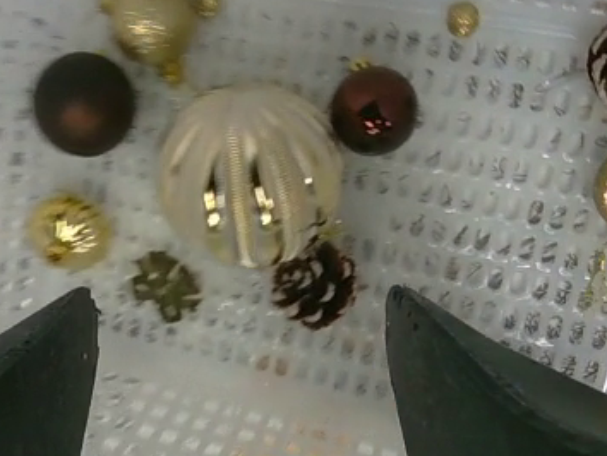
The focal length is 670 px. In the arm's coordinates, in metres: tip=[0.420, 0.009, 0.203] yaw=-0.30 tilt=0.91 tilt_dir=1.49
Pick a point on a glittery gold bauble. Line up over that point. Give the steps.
Glittery gold bauble: at (156, 16)
Going straight down, the gripper lands at: (332, 269)
Gap right in the picture ≈ -0.072 m
Gap up in the picture ≈ 0.110 m
Picture right, in the arm's axes = (cos(yaw), sin(yaw)) = (cos(-0.30), sin(-0.30)) = (0.955, -0.296)
Picture up, in the arm's axes = (-sin(yaw), cos(yaw)) = (0.296, 0.955)
Move = gap right · picture right + gap up · picture up = -0.072 · (0.955, -0.296) + 0.110 · (0.296, 0.955) = (-0.036, 0.126) m
New position = tip + move = (0.420, 0.009) + (-0.036, 0.126) = (0.384, 0.135) m
Distance to move = √((-0.036)² + 0.126²) = 0.131 m
Lined up already (within 0.02 m)? 0.131 ≥ 0.02, so no
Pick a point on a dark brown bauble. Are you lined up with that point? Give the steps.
Dark brown bauble: at (84, 98)
Going straight down, the gripper lands at: (332, 269)
Gap right in the picture ≈ -0.101 m
Gap up in the picture ≈ 0.074 m
Picture right, in the arm's axes = (cos(yaw), sin(yaw)) = (cos(-0.30), sin(-0.30)) = (0.955, -0.296)
Picture up, in the arm's axes = (-sin(yaw), cos(yaw)) = (0.296, 0.955)
Move = gap right · picture right + gap up · picture up = -0.101 · (0.955, -0.296) + 0.074 · (0.296, 0.955) = (-0.075, 0.101) m
New position = tip + move = (0.420, 0.009) + (-0.075, 0.101) = (0.345, 0.110) m
Distance to move = √((-0.075)² + 0.101²) = 0.126 m
Lined up (within 0.02 m)? 0.126 ≥ 0.02, so no
